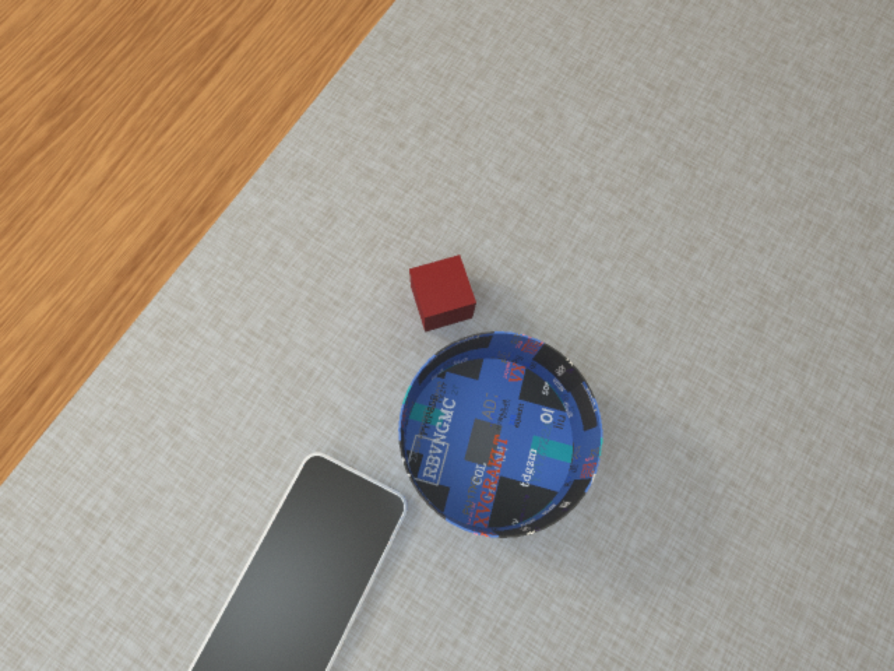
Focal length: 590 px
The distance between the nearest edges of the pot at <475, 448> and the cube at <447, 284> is 0.027m.
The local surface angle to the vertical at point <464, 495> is 90 deg.
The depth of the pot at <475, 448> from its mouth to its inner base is 0.060m.
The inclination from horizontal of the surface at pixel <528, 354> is 90 deg.
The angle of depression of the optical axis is 75 deg.
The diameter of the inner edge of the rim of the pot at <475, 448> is 0.105m.
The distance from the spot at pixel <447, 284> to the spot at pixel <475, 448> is 0.103m.
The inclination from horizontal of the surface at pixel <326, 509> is 0 deg.
